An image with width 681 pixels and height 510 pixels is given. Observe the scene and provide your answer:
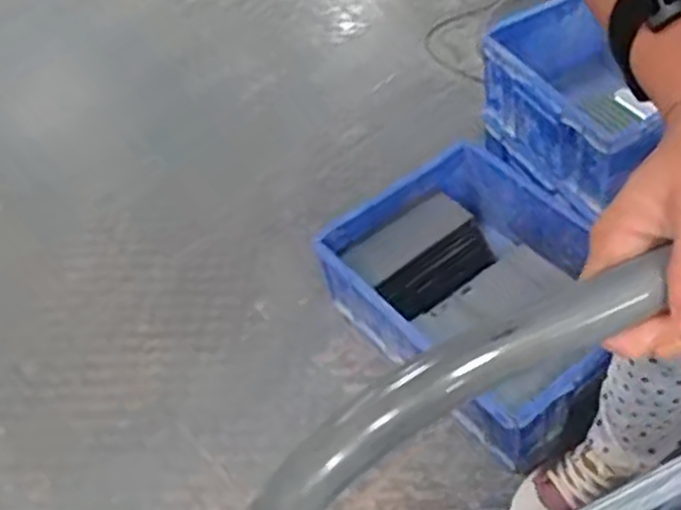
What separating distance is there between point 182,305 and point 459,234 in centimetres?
50.4

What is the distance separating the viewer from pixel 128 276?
143.8 cm

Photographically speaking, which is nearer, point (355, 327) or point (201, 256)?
point (355, 327)

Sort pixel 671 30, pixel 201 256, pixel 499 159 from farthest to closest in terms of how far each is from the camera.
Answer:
1. pixel 201 256
2. pixel 499 159
3. pixel 671 30

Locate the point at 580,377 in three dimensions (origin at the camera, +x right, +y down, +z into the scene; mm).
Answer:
(333, 168, 1006)

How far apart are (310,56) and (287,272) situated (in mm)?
699

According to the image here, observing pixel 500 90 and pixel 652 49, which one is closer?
pixel 652 49

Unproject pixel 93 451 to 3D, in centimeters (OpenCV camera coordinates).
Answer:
(-36.2, 30.1, 122.9)

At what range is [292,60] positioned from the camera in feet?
6.178

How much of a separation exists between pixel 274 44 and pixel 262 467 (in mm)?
1114

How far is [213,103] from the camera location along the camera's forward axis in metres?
1.737

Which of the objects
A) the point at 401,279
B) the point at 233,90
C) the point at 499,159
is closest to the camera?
the point at 401,279

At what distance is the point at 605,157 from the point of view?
1126mm

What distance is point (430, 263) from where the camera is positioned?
1.255m

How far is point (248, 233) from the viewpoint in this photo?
57.84 inches

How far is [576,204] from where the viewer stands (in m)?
1.194

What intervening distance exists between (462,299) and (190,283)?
531mm

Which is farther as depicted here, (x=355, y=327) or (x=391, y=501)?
(x=355, y=327)

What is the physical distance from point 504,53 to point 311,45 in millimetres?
826

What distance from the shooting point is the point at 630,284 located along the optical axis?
0.276 meters

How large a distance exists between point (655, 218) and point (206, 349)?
1138mm

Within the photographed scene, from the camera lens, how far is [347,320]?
1351 mm

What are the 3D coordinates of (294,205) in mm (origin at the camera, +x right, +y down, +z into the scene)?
(-75, -91, 1505)
